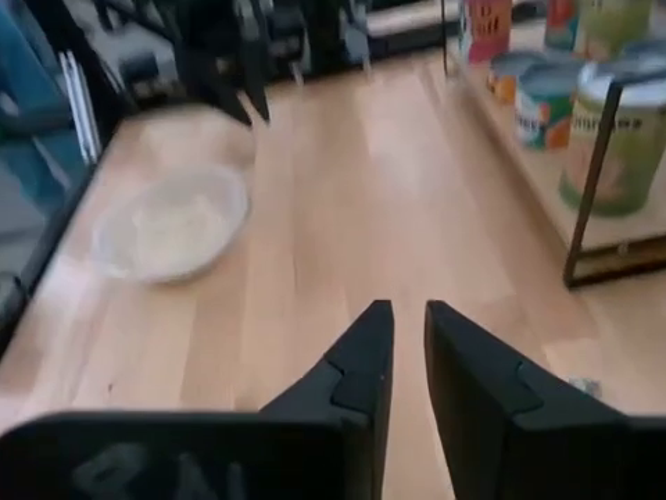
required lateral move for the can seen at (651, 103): right
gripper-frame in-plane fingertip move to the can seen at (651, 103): 0.16 meters to the right, 0.04 meters up
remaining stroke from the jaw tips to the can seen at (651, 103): 0.20 meters
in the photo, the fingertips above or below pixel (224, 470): above
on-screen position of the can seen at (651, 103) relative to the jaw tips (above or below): above
